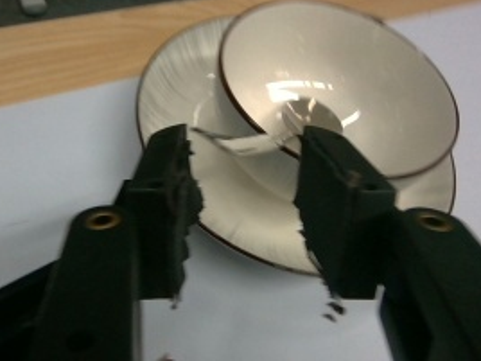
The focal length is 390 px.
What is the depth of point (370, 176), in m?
0.08
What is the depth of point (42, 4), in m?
1.22
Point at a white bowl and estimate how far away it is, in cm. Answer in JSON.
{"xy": [307, 49], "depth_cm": 21.7}
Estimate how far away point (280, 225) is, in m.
0.19
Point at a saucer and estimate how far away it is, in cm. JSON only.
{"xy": [248, 218], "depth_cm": 19.3}
